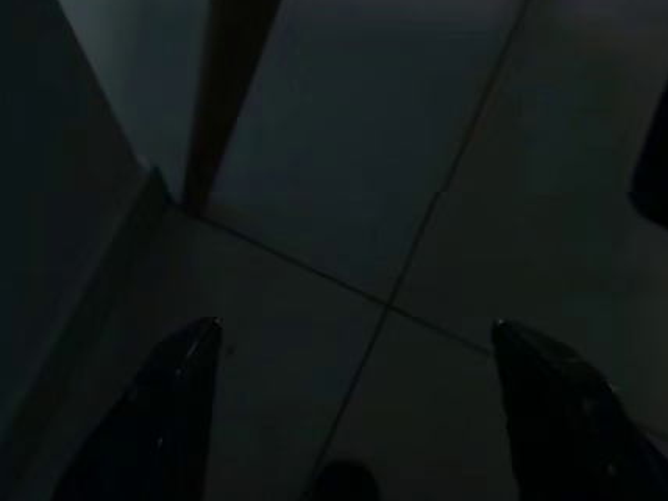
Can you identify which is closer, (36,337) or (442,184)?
(36,337)

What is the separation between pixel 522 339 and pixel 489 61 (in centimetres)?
76.2

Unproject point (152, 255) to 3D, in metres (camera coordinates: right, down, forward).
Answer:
(-0.204, 0.006, 0.695)

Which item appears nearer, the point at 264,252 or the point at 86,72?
the point at 86,72

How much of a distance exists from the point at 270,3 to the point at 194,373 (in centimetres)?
37.0

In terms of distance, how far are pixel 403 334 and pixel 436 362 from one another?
4.7cm

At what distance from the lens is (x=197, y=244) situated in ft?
2.301

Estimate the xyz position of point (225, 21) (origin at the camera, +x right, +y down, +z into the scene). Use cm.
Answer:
(-7.5, -15.8, 43.1)

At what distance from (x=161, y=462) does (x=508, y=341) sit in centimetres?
5.8

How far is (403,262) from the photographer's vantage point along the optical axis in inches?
28.15

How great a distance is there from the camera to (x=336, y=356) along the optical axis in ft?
2.242

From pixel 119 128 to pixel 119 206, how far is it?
95 millimetres

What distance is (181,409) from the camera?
8.4 centimetres

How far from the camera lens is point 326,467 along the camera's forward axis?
655 millimetres

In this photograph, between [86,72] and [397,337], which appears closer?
[86,72]

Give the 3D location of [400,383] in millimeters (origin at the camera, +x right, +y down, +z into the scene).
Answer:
(72, 145, 681)

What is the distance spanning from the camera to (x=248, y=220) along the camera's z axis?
71.3cm

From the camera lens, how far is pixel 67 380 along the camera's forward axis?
0.650 metres

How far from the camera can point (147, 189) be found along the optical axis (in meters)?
0.641

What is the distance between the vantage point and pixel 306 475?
0.649 metres

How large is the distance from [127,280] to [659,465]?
2.190 ft
